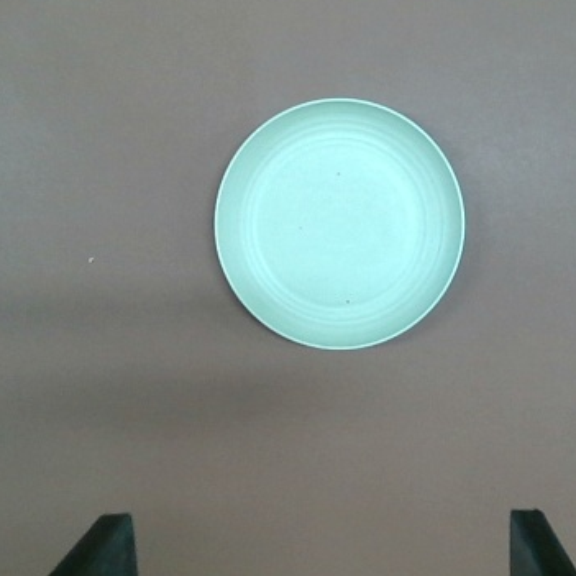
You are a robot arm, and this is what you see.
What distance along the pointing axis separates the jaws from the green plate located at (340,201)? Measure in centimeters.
Around 43.5 centimeters.
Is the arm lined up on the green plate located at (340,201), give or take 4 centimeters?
No.
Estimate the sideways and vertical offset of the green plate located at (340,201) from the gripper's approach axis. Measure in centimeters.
0.8 centimeters left and 9.5 centimeters up.
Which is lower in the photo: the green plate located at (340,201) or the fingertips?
The fingertips.
